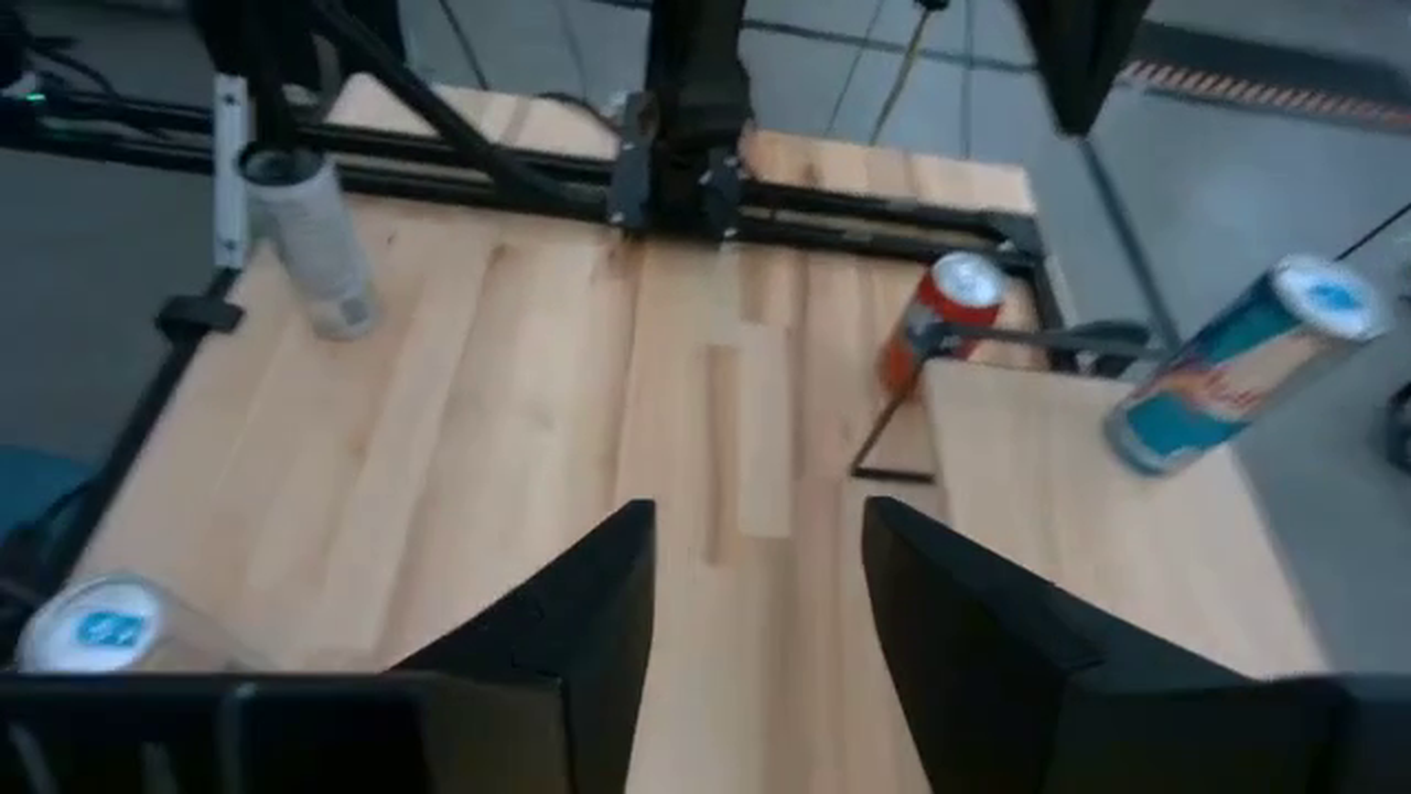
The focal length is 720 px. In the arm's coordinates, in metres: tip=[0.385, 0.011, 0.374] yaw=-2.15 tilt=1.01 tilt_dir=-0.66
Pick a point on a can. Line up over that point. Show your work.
Can: at (1310, 312)
Where the gripper would land: below the picture
Offset right in the picture: about 0.284 m
Offset up in the picture: about 0.180 m
Picture right, in the arm's axes = (cos(yaw), sin(yaw)) = (cos(-2.15), sin(-2.15)) = (-0.547, -0.837)
Picture up, in the arm's axes = (-sin(yaw), cos(yaw)) = (0.837, -0.547)
Move = offset right * picture right + offset up * picture up = 0.284 * (-0.547, -0.837) + 0.180 * (0.837, -0.547) = (-0.005, -0.336) m
New position = tip + move = (0.385, 0.011) + (-0.005, -0.336) = (0.380, -0.325) m
Distance to move = sqrt((-0.005)^2 + (-0.336)^2) = 0.336 m
Already lined up (within 0.02 m)? 0.336 >= 0.02, so no
